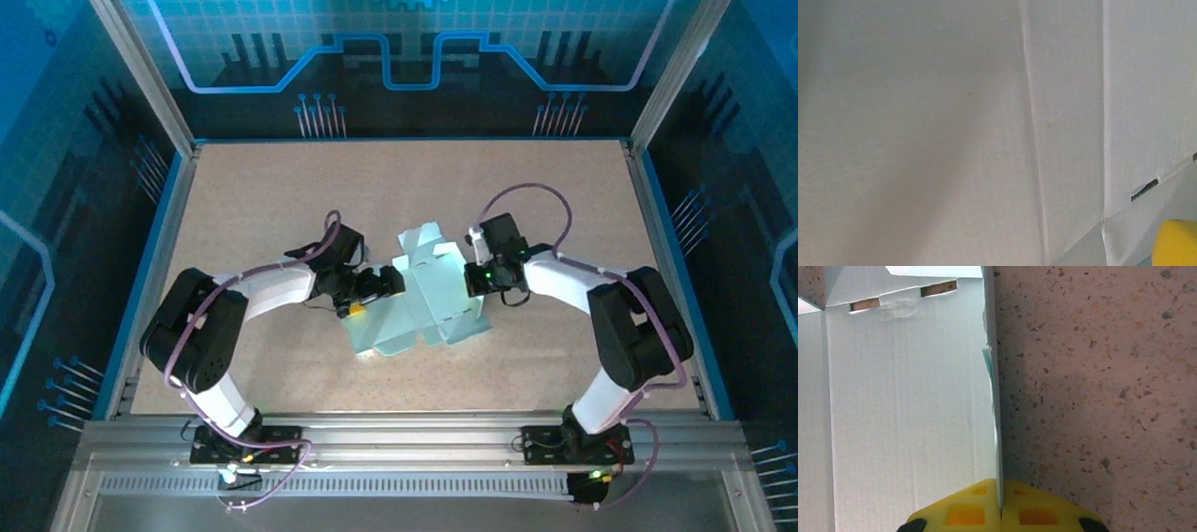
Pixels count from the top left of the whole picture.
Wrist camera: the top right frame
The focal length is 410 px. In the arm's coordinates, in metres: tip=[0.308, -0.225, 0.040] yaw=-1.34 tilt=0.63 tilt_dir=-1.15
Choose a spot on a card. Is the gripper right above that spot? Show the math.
Card: at (874, 70)
Going straight down, the gripper lands at: (893, 181)
Offset right in the image ≈ -0.003 m
Offset up in the image ≈ 0.034 m
Image right, in the arm's axes = (cos(yaw), sin(yaw)) = (cos(-1.34), sin(-1.34)) = (0.229, -0.973)
Image up, in the arm's axes = (-sin(yaw), cos(yaw)) = (0.973, 0.229)
Move = offset right × image right + offset up × image up = -0.003 × (0.229, -0.973) + 0.034 × (0.973, 0.229) = (0.032, 0.011) m
New position = tip + move = (0.308, -0.225) + (0.032, 0.011) = (0.340, -0.214) m
Length of the move = √(0.032² + 0.011²) = 0.034 m
Lined up (within 0.02 m)? 0.034 ≥ 0.02, so no
